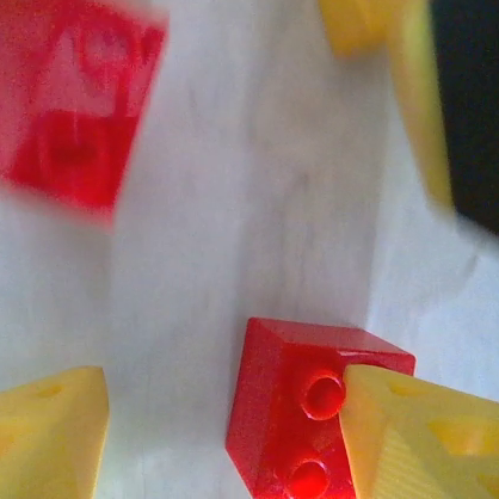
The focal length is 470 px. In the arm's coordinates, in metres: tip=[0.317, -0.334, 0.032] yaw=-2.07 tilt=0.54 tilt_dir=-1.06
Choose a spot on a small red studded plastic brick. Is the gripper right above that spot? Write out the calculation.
Small red studded plastic brick: pixel (287, 450)
Going straight down, the gripper lands at: (207, 371)
Error right in the image ≈ 0.011 m
Error up in the image ≈ -0.012 m
Image right, in the arm's axes = (cos(yaw), sin(yaw)) = (cos(-2.07), sin(-2.07)) = (-0.479, -0.878)
Image up, in the arm's axes = (-sin(yaw), cos(yaw)) = (0.878, -0.479)
Move = error right × image right + error up × image up = 0.011 × (-0.479, -0.878) + (-0.012) × (0.878, -0.479) = (-0.016, -0.004) m
New position = tip + move = (0.317, -0.334) + (-0.016, -0.004) = (0.301, -0.338) m
Distance to move = √((-0.016)² + (-0.004)²) = 0.016 m
Lined up (within 0.02 m)? 0.016 < 0.02, so yes
